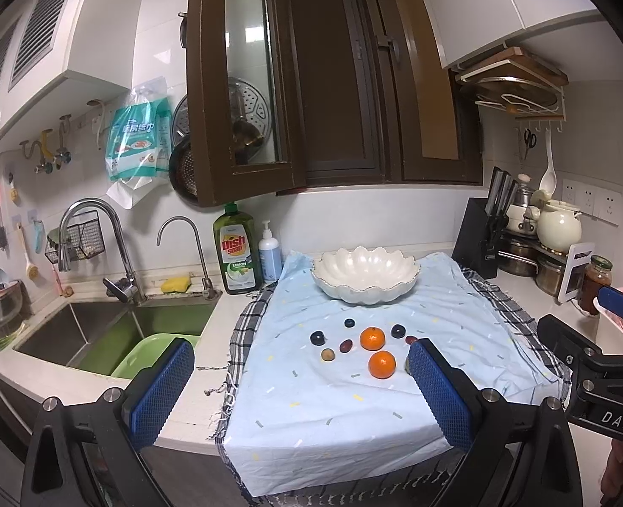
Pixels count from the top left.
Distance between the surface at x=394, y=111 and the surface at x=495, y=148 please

40.0cm

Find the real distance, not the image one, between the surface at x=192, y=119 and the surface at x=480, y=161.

95.8cm

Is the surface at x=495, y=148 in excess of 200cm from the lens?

no

